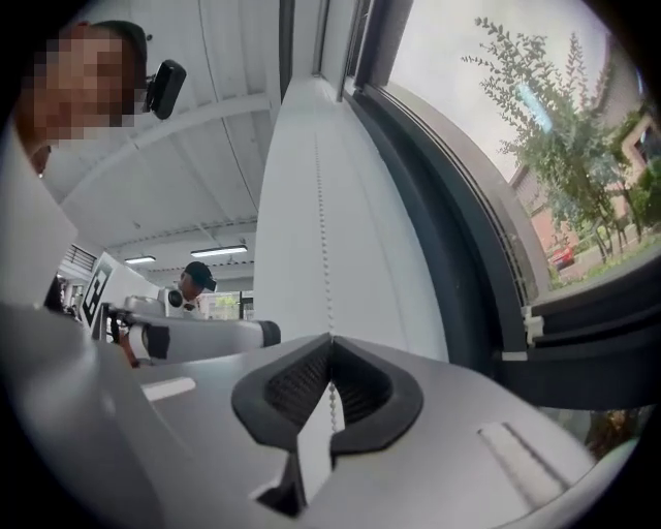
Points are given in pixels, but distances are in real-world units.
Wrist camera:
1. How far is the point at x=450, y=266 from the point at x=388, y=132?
approx 305 millimetres
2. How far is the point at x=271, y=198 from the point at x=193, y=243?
approx 3400 millimetres
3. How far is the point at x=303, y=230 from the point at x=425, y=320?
approx 193 millimetres
